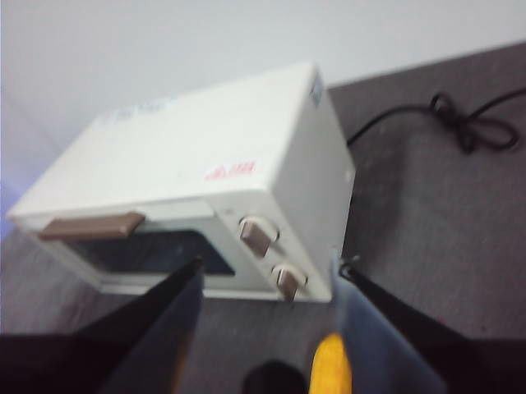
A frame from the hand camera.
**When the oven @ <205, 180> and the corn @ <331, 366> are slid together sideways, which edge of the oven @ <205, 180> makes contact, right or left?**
right

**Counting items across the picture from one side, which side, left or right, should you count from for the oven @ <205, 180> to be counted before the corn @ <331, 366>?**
left

